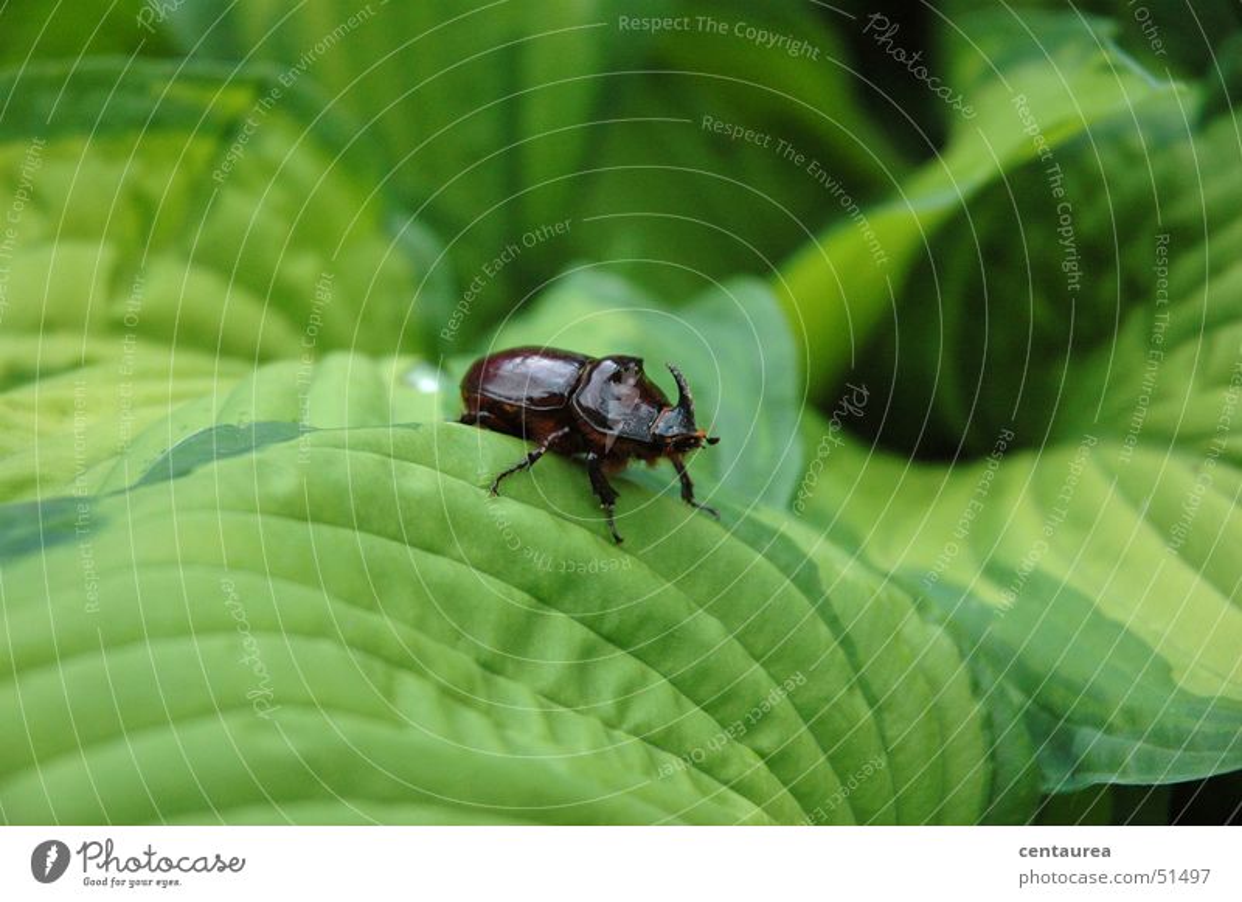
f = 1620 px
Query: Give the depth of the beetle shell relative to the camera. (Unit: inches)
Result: roughly 7.8 inches
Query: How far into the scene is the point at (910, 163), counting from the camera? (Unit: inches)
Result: roughly 9.7 inches
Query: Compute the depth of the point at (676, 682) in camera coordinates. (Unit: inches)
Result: roughly 7.3 inches
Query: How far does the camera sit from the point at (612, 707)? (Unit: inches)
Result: roughly 7.0 inches
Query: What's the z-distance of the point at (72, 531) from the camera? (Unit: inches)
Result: roughly 6.5 inches
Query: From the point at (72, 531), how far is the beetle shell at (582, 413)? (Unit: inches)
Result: roughly 2.5 inches
